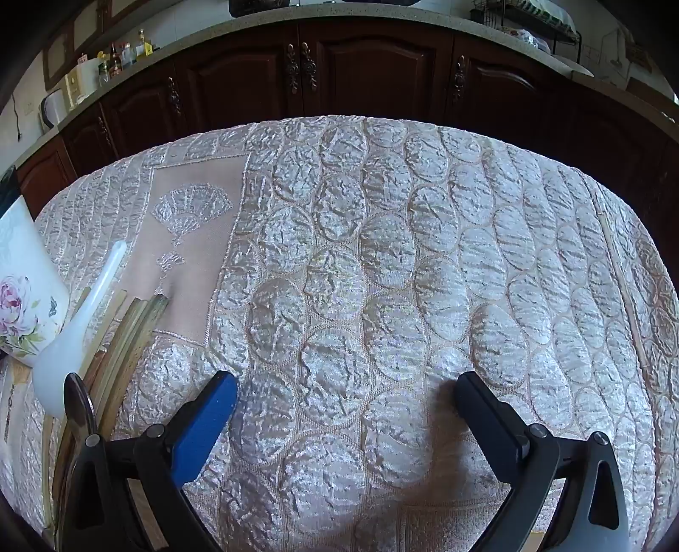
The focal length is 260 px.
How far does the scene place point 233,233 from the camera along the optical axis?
148 millimetres

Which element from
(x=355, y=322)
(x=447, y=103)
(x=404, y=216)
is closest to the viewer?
(x=355, y=322)

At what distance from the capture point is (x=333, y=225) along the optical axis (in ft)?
0.478

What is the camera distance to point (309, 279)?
132 mm

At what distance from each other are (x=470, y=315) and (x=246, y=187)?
15.6cm

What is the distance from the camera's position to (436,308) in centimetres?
12.3

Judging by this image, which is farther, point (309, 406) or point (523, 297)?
point (523, 297)

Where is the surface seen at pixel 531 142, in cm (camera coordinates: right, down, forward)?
(58.8, -49.8, 53.8)

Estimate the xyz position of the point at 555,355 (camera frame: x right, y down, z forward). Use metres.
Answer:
(0.116, 0.029, 0.105)

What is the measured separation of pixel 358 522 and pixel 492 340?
3.95 inches

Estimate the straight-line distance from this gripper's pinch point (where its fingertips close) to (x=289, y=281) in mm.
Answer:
55

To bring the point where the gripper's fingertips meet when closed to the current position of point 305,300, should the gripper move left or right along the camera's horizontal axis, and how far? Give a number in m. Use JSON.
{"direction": "left", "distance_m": 0.019}

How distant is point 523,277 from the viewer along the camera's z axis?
128 mm

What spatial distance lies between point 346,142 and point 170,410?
0.185 meters

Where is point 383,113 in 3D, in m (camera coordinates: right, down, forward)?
(0.116, -0.522, 0.582)

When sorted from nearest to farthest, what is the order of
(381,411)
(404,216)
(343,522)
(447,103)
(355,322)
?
(343,522)
(381,411)
(355,322)
(404,216)
(447,103)

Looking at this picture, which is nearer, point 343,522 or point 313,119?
point 343,522

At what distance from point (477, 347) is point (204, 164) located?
0.214 metres

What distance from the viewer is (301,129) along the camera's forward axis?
154 millimetres

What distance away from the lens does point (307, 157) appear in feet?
0.498

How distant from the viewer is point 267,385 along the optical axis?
10.4 centimetres

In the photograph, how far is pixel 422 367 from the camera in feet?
0.352

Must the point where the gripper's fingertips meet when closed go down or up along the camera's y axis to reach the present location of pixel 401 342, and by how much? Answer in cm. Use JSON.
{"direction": "up", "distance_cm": 1.8}

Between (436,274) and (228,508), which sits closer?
(228,508)

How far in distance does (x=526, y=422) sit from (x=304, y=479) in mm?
98

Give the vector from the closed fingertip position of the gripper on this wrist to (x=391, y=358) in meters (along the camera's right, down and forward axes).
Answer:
(0.020, -0.012, -0.019)
